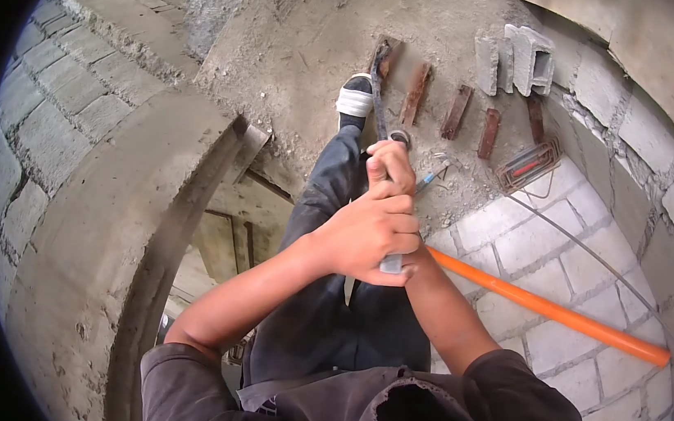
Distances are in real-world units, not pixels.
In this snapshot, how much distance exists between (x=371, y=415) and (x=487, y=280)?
98.0cm

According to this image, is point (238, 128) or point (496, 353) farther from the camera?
point (238, 128)

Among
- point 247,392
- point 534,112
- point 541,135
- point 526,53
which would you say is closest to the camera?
point 247,392

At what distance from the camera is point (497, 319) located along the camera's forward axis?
2.625ft

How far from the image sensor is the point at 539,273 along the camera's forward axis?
0.728 m

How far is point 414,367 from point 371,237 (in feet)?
1.179

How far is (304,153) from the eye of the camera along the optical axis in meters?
0.989

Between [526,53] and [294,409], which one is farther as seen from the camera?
[526,53]

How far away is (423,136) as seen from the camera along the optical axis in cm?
89.2

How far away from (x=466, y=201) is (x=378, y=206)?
1032 mm

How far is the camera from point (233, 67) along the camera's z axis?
29.07 inches

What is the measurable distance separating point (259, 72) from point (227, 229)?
35.13 inches

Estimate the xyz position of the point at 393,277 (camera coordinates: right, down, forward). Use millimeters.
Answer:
(63, 76, 272)

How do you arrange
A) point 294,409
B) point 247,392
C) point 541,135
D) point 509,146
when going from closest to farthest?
point 294,409 < point 247,392 < point 541,135 < point 509,146

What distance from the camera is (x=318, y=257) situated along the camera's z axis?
11.36 inches

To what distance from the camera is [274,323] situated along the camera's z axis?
16.23 inches

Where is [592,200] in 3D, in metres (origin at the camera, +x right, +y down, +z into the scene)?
(1.025, -0.033, 0.620)

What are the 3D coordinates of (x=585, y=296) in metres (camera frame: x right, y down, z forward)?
(0.871, 0.326, 0.521)

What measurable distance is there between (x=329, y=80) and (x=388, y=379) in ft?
2.758

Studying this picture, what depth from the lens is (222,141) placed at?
77.7 cm

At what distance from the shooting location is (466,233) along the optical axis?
112.5 centimetres

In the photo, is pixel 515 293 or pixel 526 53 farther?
pixel 515 293

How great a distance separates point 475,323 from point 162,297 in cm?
67.1
